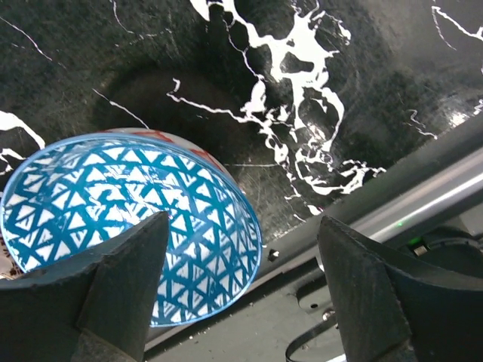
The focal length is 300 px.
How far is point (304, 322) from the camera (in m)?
0.26
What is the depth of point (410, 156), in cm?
19.3
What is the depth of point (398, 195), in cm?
21.7
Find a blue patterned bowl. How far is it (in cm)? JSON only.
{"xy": [89, 186], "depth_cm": 16.4}
